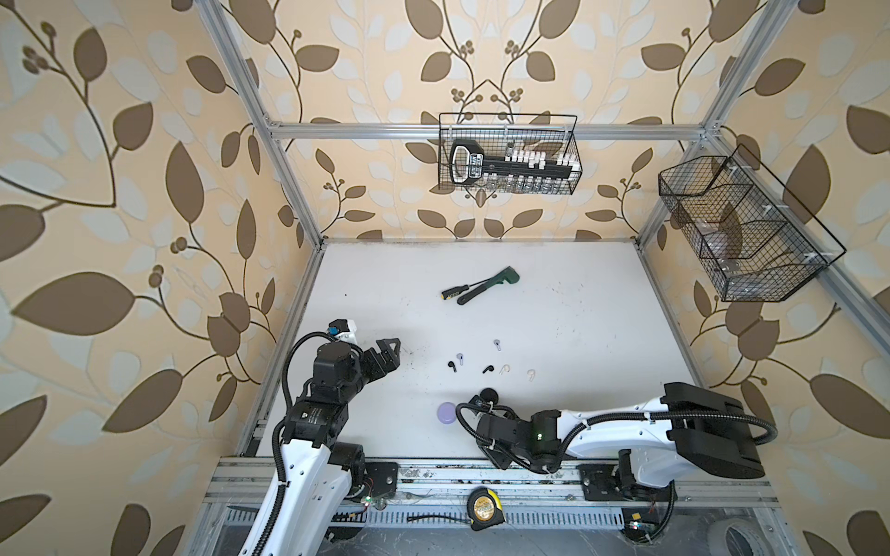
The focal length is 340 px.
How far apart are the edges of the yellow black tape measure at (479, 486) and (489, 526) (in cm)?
7.2
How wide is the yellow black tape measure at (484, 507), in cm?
7.4
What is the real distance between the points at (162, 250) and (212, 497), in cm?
53.8
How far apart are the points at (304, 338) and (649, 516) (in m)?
0.808
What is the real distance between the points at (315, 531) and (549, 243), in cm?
101.8
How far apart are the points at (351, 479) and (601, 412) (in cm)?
47.6
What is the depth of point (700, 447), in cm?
42.3
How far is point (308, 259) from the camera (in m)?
1.234
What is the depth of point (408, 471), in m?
0.768
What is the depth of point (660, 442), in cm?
44.4
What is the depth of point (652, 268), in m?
1.210
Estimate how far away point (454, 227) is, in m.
1.225
